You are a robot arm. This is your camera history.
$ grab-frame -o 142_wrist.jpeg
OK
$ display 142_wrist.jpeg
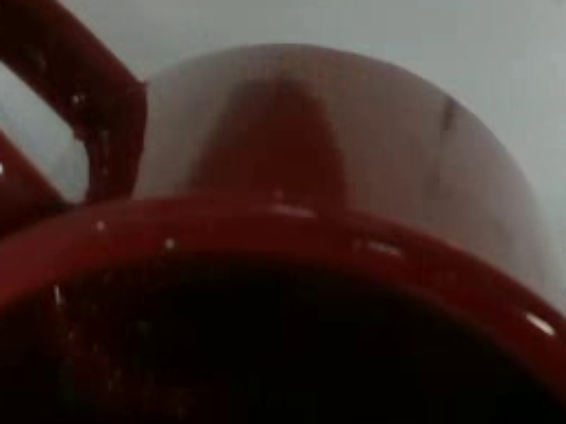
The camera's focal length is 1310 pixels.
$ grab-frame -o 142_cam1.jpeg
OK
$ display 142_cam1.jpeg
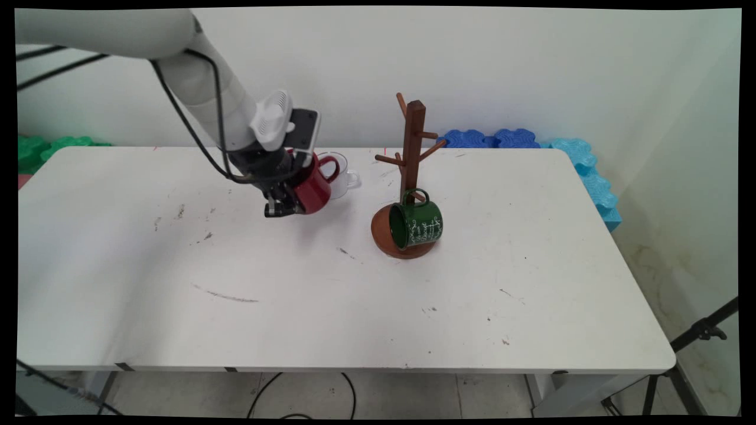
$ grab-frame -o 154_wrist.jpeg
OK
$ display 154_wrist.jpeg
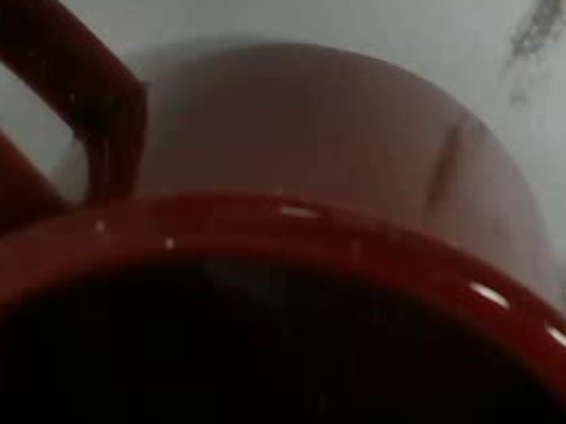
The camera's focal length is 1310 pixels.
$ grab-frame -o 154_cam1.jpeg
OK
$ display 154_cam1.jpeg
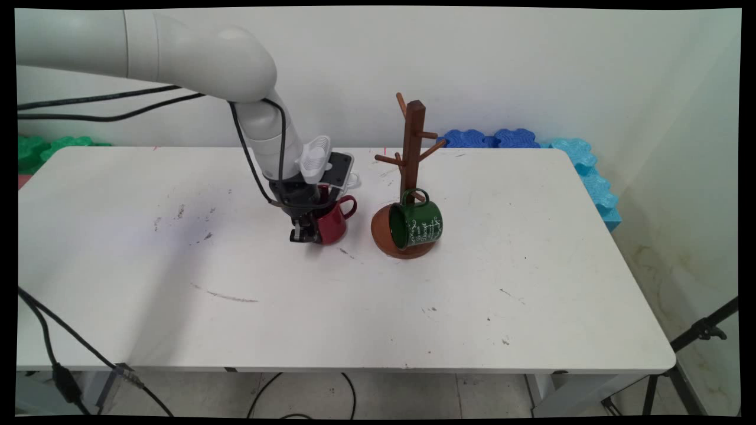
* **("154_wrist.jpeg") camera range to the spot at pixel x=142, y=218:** 0.123 m
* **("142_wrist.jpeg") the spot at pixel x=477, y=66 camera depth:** 0.323 m
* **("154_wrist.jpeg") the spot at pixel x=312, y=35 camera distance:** 0.225 m
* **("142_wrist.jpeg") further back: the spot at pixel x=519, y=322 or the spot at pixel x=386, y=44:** The spot at pixel x=386, y=44
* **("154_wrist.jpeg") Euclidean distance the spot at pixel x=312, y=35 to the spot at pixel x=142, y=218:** 0.107 m
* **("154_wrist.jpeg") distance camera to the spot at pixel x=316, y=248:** 0.123 m
